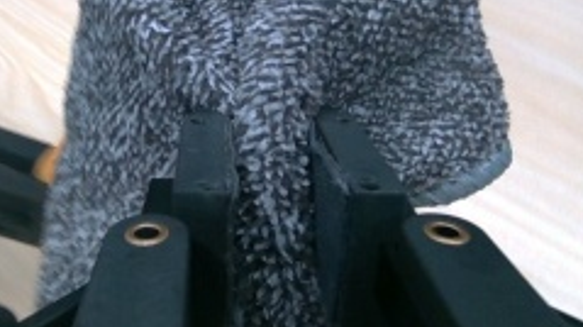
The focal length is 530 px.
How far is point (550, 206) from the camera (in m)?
0.285
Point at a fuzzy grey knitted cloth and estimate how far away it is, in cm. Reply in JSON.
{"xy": [276, 6], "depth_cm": 9.9}
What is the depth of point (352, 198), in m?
0.073
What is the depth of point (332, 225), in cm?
7.9
